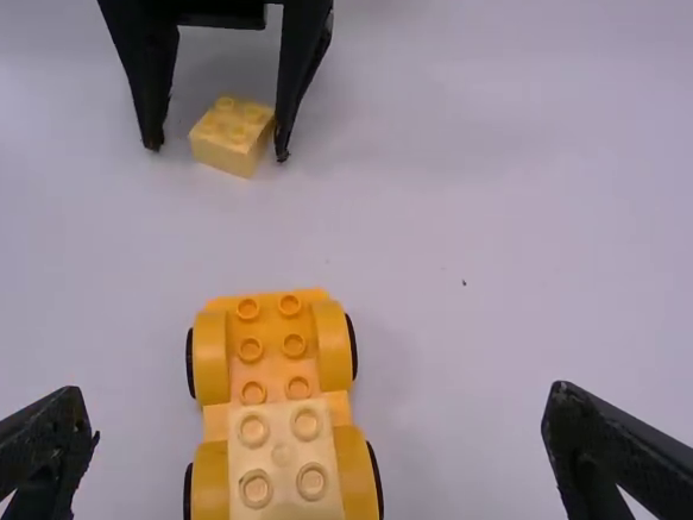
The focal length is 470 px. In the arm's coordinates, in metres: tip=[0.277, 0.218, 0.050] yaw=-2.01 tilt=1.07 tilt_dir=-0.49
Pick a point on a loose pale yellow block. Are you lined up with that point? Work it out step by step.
Loose pale yellow block: at (232, 137)
Going straight down, the gripper lands at: (306, 457)
Error right in the image ≈ -0.037 m
Error up in the image ≈ 0.149 m
Image right, in the arm's axes = (cos(yaw), sin(yaw)) = (cos(-2.01), sin(-2.01)) = (-0.425, -0.905)
Image up, in the arm's axes = (-sin(yaw), cos(yaw)) = (0.905, -0.425)
Move = error right * image right + error up * image up = -0.037 * (-0.425, -0.905) + 0.149 * (0.905, -0.425) = (0.151, -0.030) m
New position = tip + move = (0.277, 0.218) + (0.151, -0.030) = (0.428, 0.188) m
Distance to move = sqrt(0.151^2 + (-0.030)^2) = 0.154 m
Lined up (within 0.02 m)? 0.154 >= 0.02, so no
